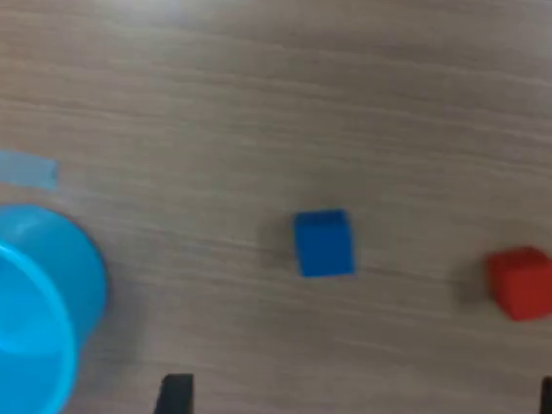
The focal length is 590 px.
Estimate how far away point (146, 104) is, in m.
0.296
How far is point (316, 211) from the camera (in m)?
0.301
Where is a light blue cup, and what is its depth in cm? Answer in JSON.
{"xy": [0, 308], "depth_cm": 31.7}
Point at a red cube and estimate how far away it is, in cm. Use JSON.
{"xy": [520, 283], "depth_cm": 27.7}
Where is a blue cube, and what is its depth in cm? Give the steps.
Pixel: (324, 242)
Endpoints: (294, 246), (353, 240)
Size in pixels = sqrt((353 - 294)^2 + (246 - 240)^2) = 59 px
Real size ≈ 2.7 cm
Depth = focal length * real size / size in pixels = 590 * 2.7 / 59 = 27.0 cm
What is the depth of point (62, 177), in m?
0.307
